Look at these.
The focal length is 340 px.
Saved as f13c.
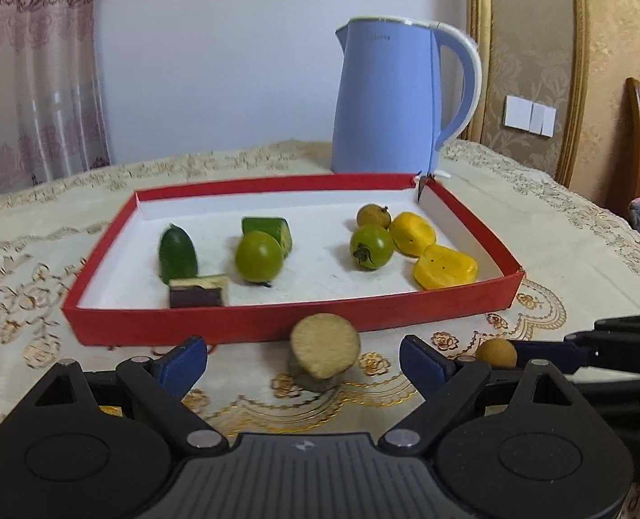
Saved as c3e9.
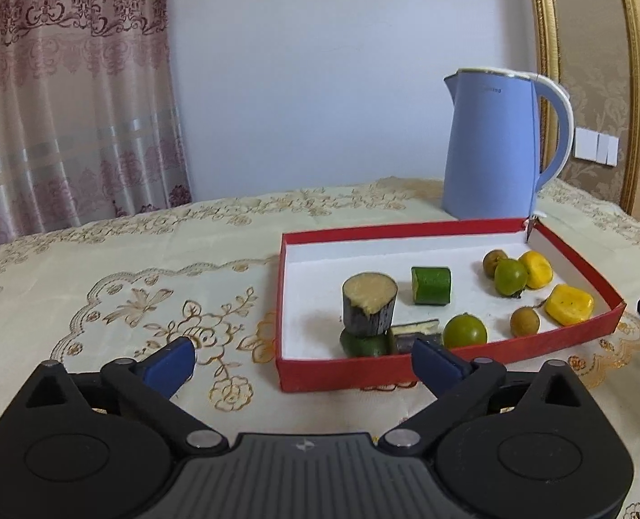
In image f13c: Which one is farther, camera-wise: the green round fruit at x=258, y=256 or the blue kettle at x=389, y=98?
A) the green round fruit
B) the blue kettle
B)
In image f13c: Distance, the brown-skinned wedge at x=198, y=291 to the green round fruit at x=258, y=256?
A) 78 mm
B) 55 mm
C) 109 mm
B)
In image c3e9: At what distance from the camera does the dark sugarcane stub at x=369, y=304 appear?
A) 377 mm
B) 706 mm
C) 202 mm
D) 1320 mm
C)
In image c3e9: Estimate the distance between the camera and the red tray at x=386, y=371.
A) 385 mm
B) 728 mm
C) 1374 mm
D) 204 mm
D)
